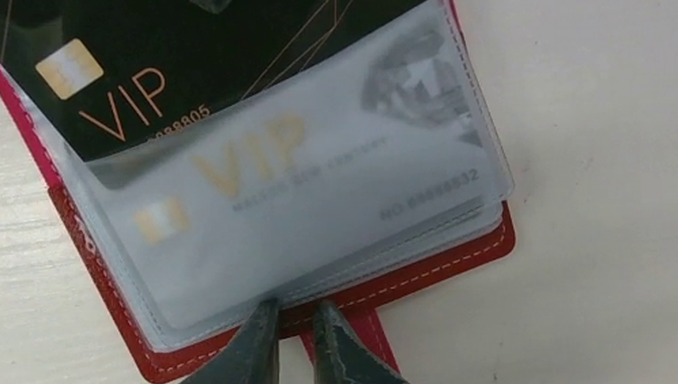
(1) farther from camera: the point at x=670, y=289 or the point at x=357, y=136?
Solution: the point at x=670, y=289
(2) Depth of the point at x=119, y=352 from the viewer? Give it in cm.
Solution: 14.6 cm
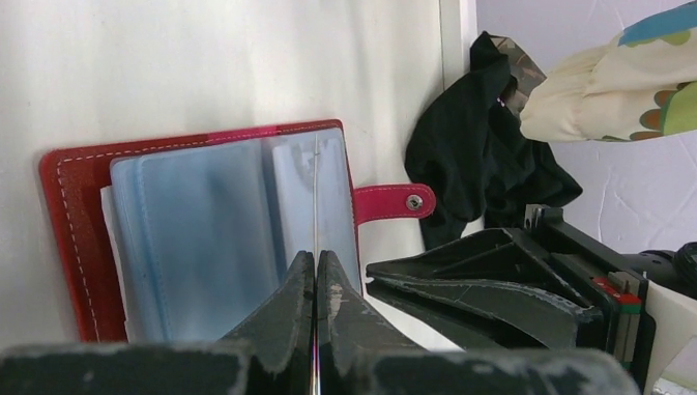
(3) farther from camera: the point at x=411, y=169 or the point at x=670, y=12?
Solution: the point at x=411, y=169
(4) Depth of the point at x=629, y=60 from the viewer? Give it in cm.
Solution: 17.2 cm
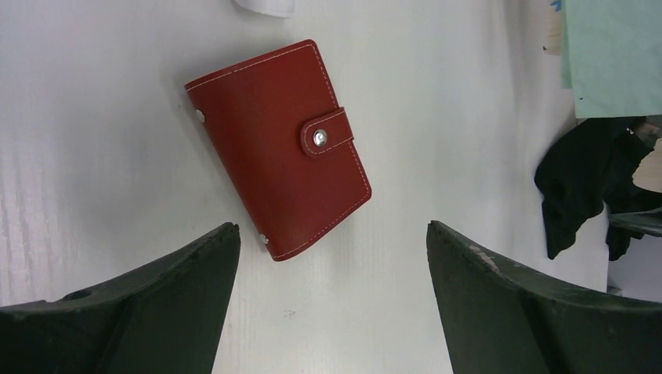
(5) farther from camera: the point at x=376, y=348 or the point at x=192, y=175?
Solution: the point at x=376, y=348
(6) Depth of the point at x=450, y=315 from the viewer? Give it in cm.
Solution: 11.8 cm
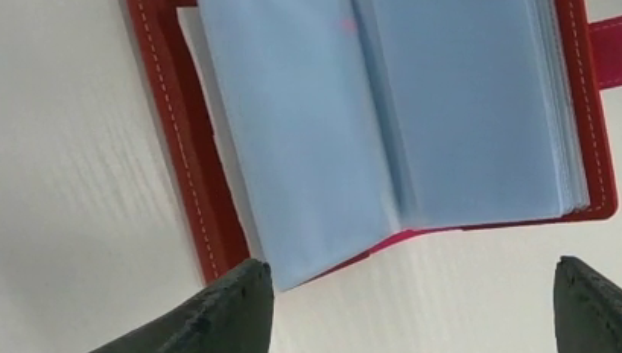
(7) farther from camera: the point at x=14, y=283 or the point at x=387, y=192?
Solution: the point at x=387, y=192
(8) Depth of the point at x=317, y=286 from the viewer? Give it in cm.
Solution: 23.2 cm
